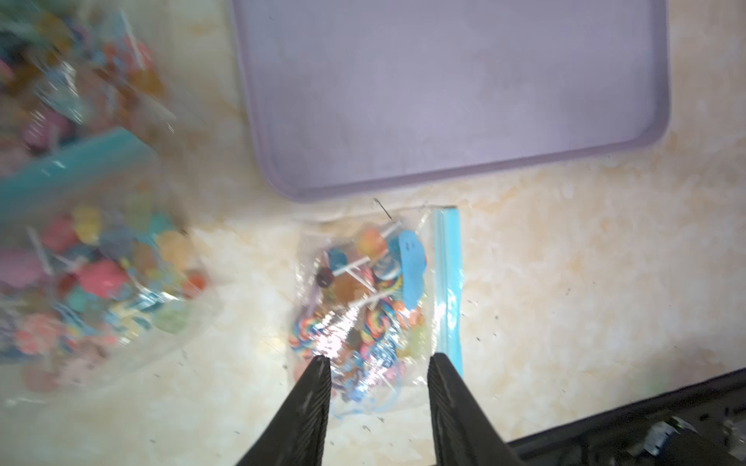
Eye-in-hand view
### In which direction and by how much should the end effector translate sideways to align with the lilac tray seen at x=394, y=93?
Right: 16 mm.

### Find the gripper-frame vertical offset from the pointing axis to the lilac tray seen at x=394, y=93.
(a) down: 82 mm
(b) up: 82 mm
(b) up: 82 mm

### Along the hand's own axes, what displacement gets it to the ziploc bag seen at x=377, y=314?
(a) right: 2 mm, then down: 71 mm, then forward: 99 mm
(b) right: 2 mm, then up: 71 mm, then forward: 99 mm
(a) right: 2 mm, then down: 71 mm, then forward: 99 mm

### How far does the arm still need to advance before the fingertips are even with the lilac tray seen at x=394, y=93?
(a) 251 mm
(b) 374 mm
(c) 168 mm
(c) 168 mm

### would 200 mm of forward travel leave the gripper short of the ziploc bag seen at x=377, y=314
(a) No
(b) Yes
(a) No

